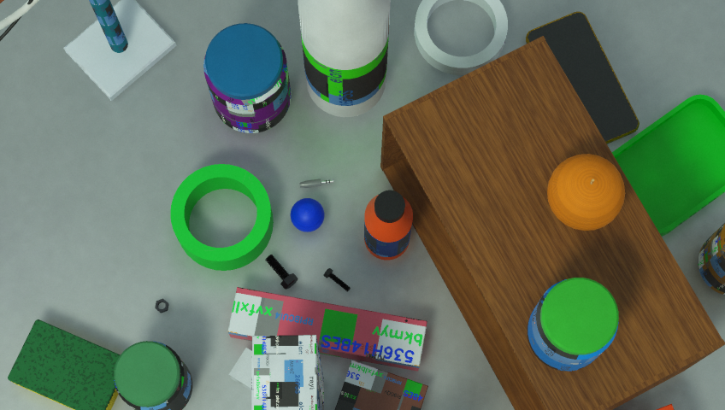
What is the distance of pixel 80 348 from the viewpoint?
5.021ft

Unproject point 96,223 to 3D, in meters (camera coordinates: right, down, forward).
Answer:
(-0.285, 0.020, 1.597)

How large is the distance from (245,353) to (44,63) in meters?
0.400

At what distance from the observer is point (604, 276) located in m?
1.399

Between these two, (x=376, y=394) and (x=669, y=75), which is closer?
(x=376, y=394)

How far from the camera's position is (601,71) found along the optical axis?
163.2 cm

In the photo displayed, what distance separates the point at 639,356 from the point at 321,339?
1.097 feet

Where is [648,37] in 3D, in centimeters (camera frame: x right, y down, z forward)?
(31.7, -18.6, 165.1)

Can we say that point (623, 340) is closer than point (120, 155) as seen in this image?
Yes

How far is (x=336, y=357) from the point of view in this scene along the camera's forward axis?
1.562 meters

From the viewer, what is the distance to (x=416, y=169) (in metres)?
1.424

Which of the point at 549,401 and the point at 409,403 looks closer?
the point at 549,401

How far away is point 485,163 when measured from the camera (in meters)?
1.426

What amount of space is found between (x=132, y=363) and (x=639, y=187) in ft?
1.874

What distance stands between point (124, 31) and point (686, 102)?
61.7 centimetres

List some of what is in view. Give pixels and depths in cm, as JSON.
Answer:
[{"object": "ball", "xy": [307, 214], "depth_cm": 156.3}, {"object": "tray", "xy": [677, 161], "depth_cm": 161.3}]

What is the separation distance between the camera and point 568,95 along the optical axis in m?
1.443

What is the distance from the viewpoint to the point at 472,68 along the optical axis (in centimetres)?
162.2
